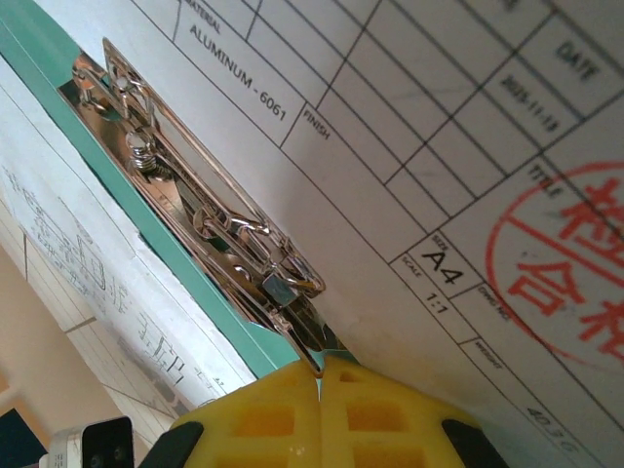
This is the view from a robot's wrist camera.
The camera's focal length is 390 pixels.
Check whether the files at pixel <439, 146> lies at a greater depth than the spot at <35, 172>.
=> Nope.
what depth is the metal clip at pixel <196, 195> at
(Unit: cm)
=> 9.0 centimetres.
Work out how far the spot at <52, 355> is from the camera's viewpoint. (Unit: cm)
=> 64.3 centimetres.
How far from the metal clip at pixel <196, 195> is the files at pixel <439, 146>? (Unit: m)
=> 0.062 metres.
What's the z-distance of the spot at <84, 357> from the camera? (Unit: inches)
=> 23.1 inches.
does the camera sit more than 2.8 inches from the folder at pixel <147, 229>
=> Yep.
